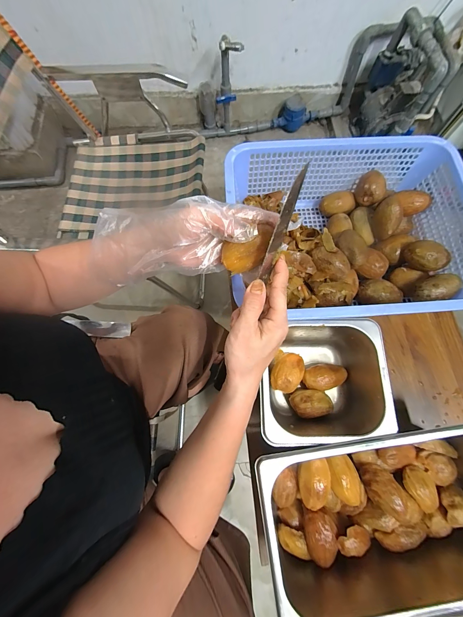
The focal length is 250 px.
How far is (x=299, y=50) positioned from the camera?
3.160ft

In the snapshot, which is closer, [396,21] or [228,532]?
[228,532]

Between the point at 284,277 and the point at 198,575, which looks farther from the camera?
the point at 198,575

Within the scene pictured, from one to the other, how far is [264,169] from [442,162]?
29.7 centimetres

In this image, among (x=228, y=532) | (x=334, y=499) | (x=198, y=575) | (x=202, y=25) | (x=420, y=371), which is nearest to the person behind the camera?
(x=334, y=499)

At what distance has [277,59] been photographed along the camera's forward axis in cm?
98.1

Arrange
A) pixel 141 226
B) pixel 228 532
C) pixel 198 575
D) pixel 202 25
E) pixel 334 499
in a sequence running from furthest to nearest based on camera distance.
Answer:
pixel 202 25
pixel 228 532
pixel 198 575
pixel 334 499
pixel 141 226

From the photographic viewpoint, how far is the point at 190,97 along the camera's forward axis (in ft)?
3.609

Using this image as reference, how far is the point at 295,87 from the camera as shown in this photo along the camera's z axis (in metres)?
1.082

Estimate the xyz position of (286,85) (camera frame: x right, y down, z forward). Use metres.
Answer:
(0.233, -0.950, 1.067)

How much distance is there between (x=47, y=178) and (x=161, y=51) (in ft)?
2.213

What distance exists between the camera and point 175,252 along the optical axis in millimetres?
275

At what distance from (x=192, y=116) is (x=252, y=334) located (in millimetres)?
1311

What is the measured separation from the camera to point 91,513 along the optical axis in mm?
193

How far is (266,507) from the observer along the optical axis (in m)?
0.290

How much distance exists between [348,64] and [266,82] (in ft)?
1.078

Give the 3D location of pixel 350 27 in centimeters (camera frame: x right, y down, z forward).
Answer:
(43.1, -102.1, 91.1)

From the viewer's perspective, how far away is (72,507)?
0.184 meters

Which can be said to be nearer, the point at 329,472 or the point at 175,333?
the point at 329,472

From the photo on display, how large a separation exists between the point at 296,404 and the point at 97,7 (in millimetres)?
1336

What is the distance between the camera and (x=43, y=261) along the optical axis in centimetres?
31.0

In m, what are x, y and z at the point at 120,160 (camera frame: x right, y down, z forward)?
(-0.346, -0.460, 0.779)

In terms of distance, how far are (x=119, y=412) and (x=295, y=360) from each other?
25.9 cm
